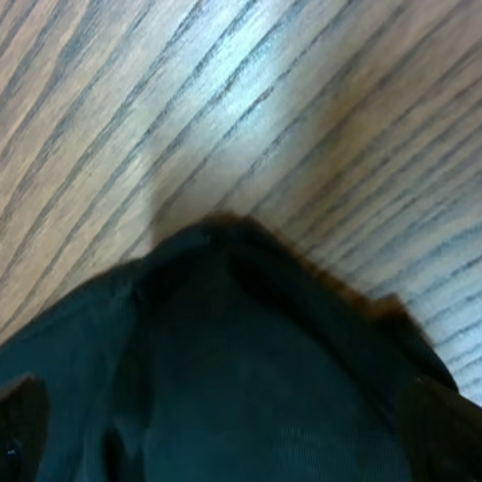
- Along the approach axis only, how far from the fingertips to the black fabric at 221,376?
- Still 0.042 m.
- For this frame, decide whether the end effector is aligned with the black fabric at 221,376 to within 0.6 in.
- No.
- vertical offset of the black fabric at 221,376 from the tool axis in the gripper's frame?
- Move the gripper 0.032 m down.
